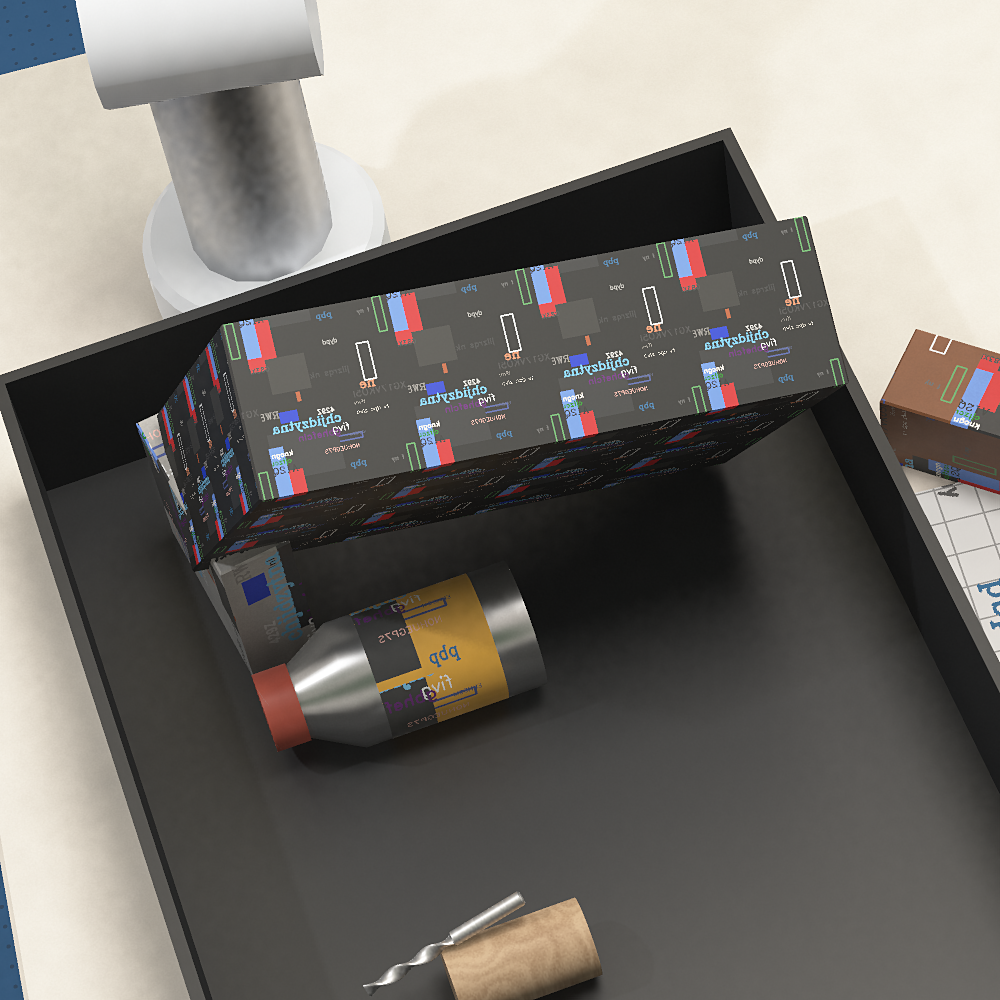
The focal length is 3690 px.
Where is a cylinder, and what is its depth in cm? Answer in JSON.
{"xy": [524, 956], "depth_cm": 128.4}
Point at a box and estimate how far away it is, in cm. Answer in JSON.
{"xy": [498, 390], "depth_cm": 124.9}
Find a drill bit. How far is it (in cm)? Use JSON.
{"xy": [450, 940], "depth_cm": 128.6}
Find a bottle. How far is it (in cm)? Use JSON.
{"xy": [406, 663], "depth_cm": 133.7}
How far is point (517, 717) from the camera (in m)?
1.371
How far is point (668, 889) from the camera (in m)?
1.323
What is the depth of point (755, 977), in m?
1.299
